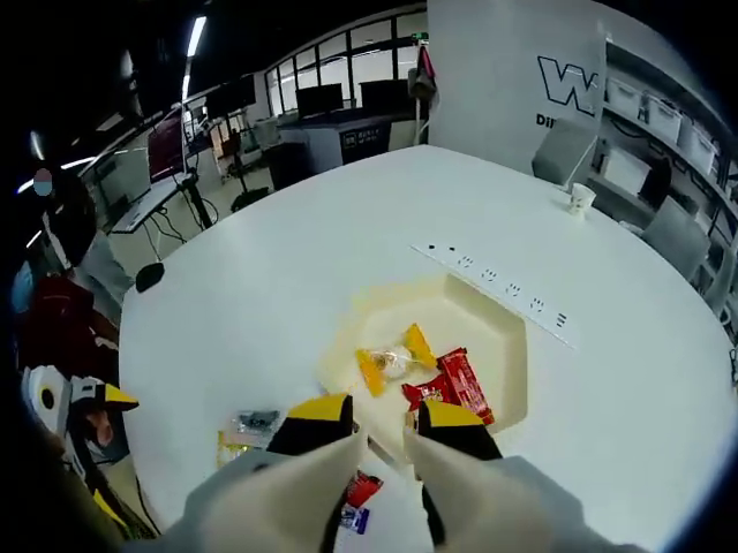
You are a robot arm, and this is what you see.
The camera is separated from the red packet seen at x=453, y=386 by 20.6 cm.
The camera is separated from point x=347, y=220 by 44.8 cm.
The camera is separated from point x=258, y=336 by 27.2 cm.
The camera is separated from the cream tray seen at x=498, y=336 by 25.2 cm.
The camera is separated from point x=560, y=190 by 59.2 cm.
